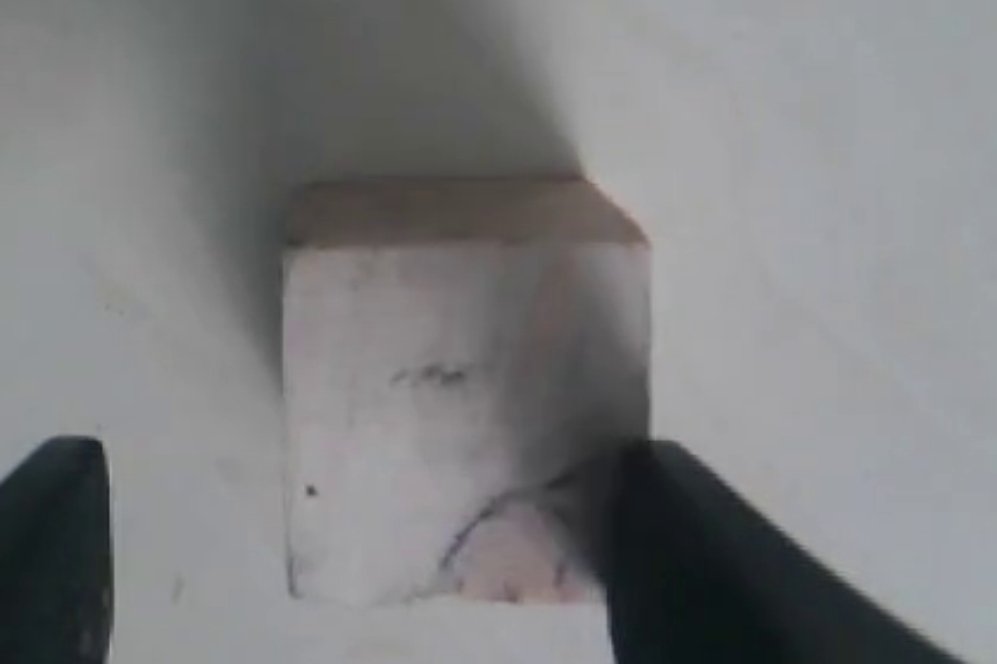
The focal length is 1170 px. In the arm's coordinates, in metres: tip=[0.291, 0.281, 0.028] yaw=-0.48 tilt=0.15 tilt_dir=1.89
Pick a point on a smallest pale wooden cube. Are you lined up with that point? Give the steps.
Smallest pale wooden cube: at (465, 389)
Spot straight below the gripper: (354, 501)
Error right in the image ≈ 0.011 m
Error up in the image ≈ 0.012 m
Image right, in the arm's axes = (cos(yaw), sin(yaw)) = (cos(-0.48), sin(-0.48)) = (0.887, -0.462)
Image up, in the arm's axes = (-sin(yaw), cos(yaw)) = (0.462, 0.887)
Move = error right × image right + error up × image up = 0.011 × (0.887, -0.462) + 0.012 × (0.462, 0.887) = (0.015, 0.006) m
New position = tip + move = (0.291, 0.281) + (0.015, 0.006) = (0.306, 0.287) m
Distance to move = √(0.015² + 0.006²) = 0.016 m
Lined up (within 0.02 m)? 0.016 < 0.02, so yes
